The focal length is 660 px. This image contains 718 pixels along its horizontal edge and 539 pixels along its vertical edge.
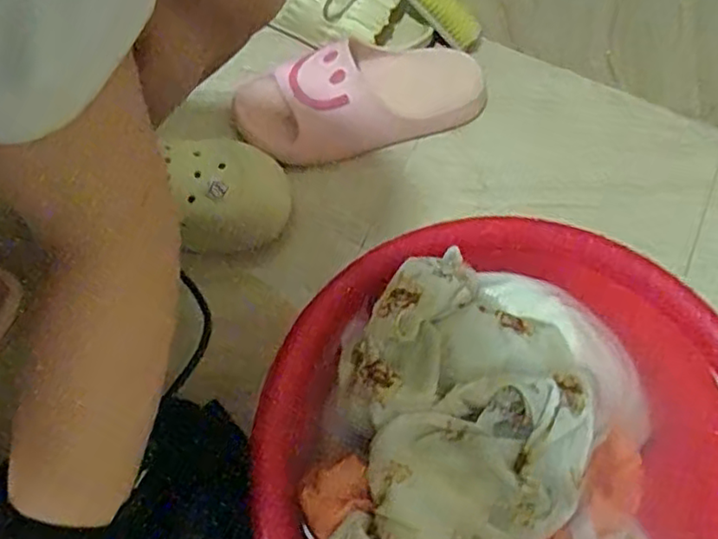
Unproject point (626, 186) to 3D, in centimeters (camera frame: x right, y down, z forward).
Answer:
(28.4, -8.8, 70.2)

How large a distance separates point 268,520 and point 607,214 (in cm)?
47.0

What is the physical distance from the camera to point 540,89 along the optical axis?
73.0 centimetres

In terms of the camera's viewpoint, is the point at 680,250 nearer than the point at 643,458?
No

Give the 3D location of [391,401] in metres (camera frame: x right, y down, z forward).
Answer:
(0.023, 0.094, 0.466)

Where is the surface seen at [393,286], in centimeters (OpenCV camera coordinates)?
(2.5, 1.2, 47.6)

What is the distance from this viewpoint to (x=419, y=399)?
18.30 inches

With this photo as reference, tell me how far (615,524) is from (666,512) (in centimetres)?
3.7

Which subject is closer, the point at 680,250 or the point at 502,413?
the point at 502,413

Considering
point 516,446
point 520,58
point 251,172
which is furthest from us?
point 520,58

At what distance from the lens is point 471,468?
450 millimetres

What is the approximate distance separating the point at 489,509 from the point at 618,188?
404 millimetres

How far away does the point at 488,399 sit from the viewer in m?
0.456

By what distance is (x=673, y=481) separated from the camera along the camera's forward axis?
18.86 inches

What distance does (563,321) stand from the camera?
0.510 metres

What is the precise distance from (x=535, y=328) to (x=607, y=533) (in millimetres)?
154

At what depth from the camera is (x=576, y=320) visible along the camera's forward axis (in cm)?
51.2

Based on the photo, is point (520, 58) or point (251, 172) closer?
point (251, 172)

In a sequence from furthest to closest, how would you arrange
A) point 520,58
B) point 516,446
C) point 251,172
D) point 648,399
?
point 520,58 → point 251,172 → point 648,399 → point 516,446

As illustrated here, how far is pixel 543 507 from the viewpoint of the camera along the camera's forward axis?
17.29 inches

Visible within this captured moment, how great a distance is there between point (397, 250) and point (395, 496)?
0.181 m

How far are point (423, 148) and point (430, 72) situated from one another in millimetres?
82

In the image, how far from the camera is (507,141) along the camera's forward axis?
712 millimetres
